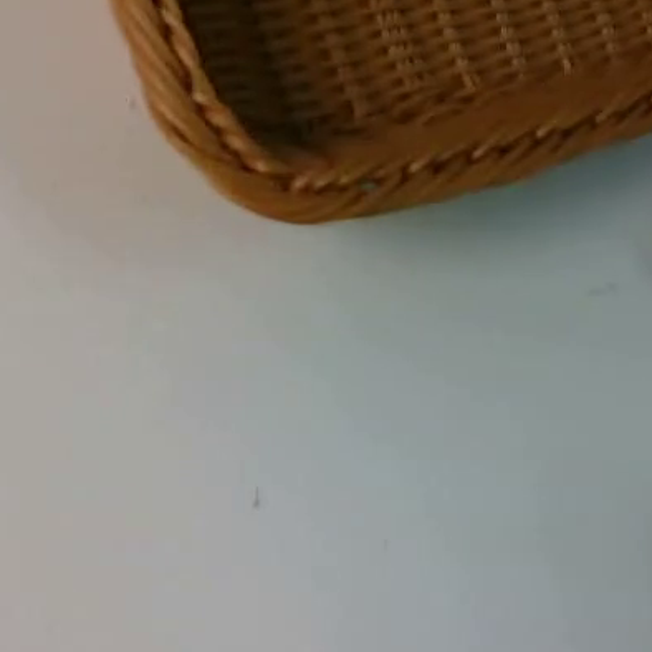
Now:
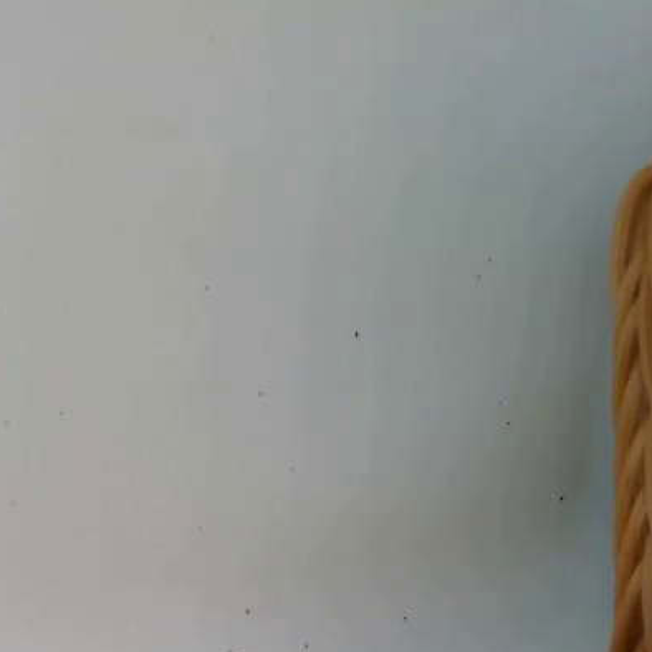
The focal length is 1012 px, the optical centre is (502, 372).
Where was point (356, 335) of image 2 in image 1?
out of view
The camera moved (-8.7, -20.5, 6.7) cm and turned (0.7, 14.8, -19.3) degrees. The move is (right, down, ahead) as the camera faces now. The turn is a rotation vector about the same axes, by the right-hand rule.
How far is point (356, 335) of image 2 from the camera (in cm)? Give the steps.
In image 1: out of view, so can't triangulate
Depth by eye ≈ 23.8 cm
